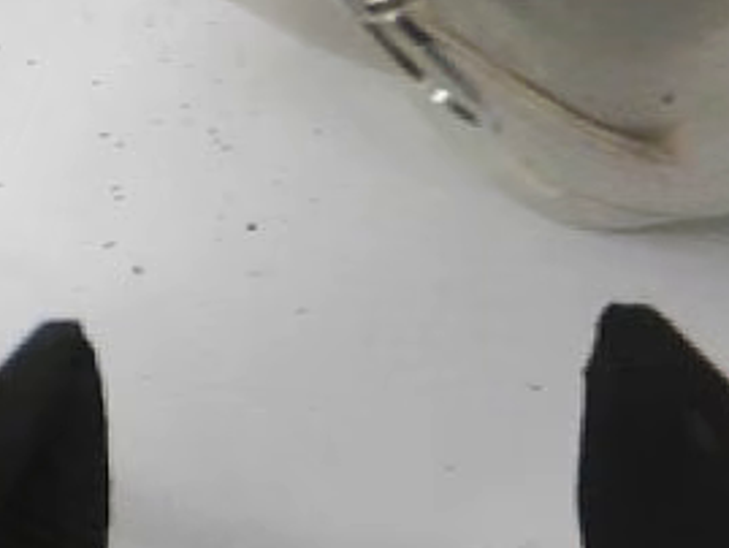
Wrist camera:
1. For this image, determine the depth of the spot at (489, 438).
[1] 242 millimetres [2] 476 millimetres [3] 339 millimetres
1
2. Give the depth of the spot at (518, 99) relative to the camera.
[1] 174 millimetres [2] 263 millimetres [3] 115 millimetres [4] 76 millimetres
1
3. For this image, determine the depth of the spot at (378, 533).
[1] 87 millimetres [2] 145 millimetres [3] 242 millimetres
3
